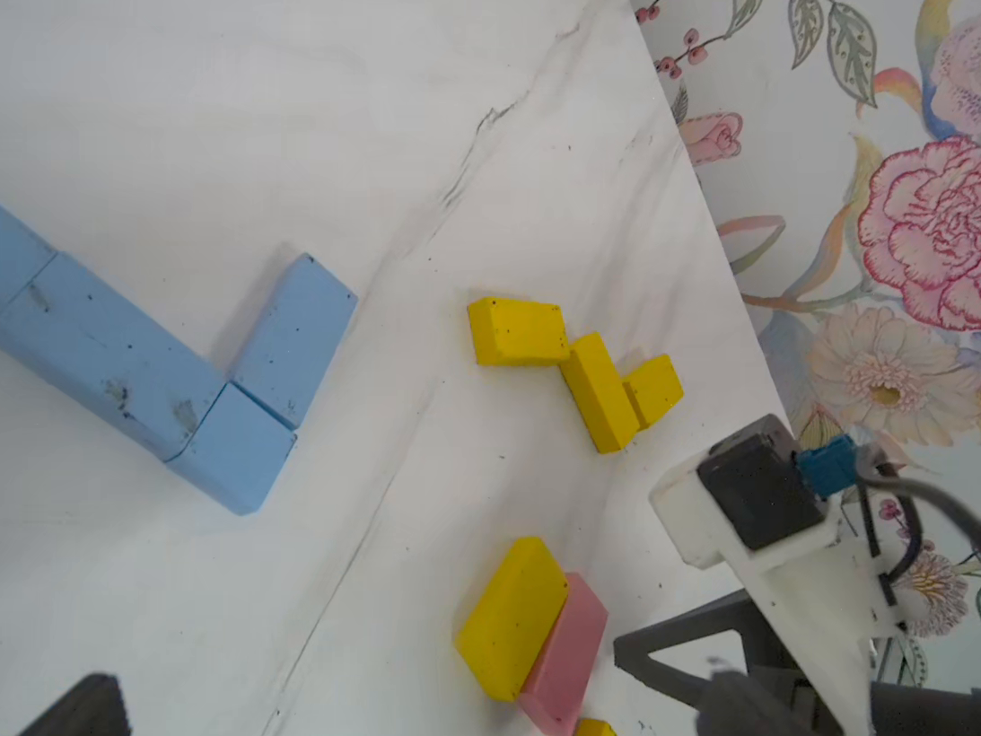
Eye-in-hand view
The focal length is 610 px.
[request] Would a robot be mistaken if it reported that the light blue block @ (86, 339) appears right of the pink block @ (553, 694) in the camera image?
a. no b. yes
[reply] b. yes
[request] Would it be a mistake to describe the light blue block @ (86, 339) as being to the right of the pink block @ (553, 694) in this photo?
a. no b. yes
[reply] b. yes
